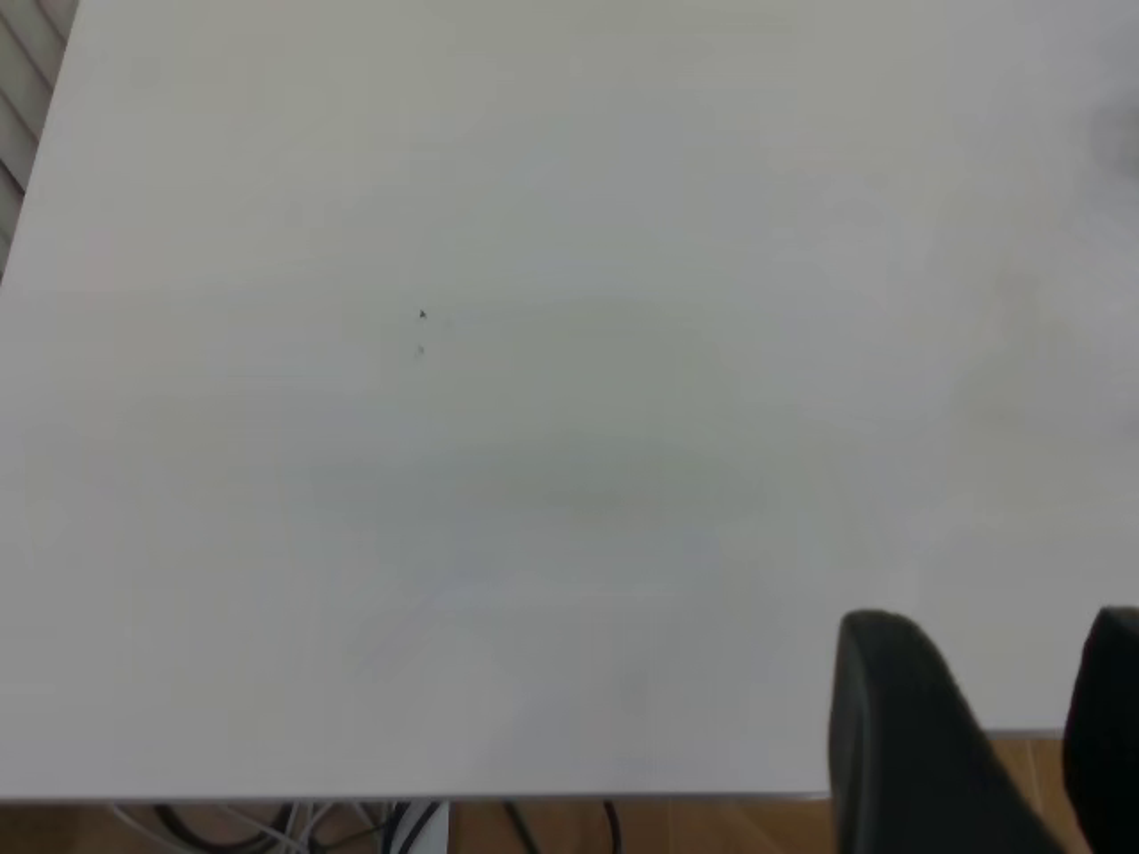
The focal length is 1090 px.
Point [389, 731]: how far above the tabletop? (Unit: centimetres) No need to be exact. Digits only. 0
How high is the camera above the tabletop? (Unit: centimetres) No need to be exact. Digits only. 47
